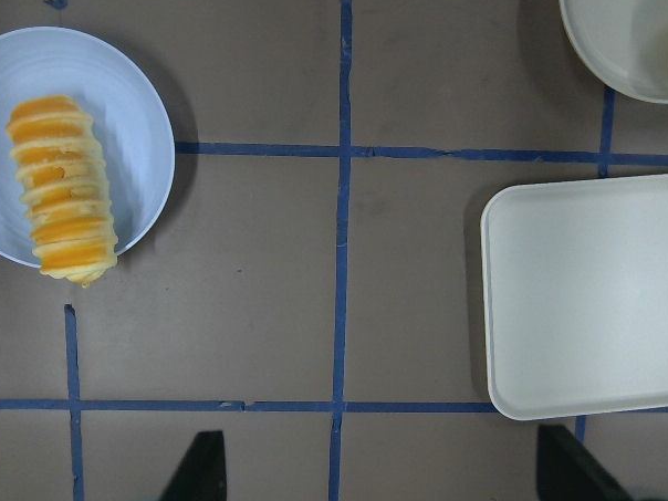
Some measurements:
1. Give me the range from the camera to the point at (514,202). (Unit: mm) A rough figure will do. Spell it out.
four hundred sixty-five millimetres
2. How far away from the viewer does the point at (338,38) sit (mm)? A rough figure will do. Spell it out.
four hundred forty-seven millimetres
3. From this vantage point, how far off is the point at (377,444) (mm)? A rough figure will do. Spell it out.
four hundred ninety-two millimetres
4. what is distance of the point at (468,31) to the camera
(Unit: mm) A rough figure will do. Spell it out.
four hundred forty-nine millimetres
